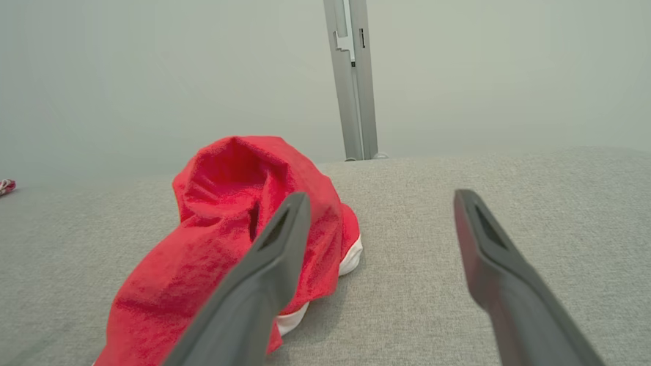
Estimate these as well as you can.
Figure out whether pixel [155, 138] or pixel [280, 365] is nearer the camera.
pixel [280, 365]
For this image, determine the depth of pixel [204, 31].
0.715 m
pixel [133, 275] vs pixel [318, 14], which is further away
pixel [318, 14]
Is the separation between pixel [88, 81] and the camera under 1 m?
yep
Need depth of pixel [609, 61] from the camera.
0.613 m
